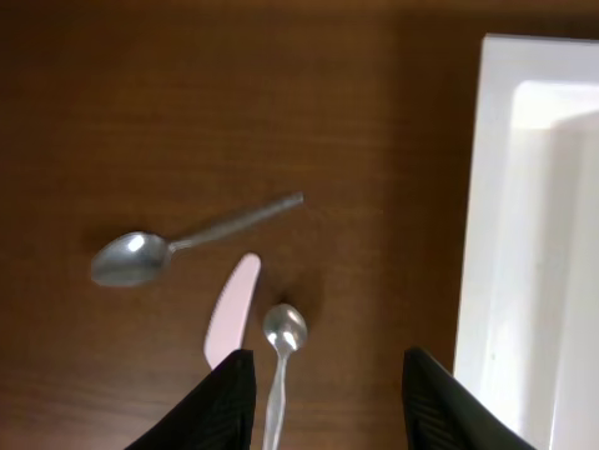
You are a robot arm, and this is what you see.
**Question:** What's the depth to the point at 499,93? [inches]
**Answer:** Roughly 7.3 inches

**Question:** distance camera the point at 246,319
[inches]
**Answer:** Roughly 10.3 inches

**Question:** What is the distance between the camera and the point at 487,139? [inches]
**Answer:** Roughly 7.3 inches

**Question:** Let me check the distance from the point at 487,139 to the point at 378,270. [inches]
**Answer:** Roughly 4.0 inches

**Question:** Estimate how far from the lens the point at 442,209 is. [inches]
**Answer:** Roughly 9.5 inches

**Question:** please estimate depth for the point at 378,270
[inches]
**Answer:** Roughly 9.8 inches

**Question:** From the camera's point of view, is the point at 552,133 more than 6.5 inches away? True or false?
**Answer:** True

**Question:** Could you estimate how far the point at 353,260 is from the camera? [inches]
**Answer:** Roughly 9.9 inches

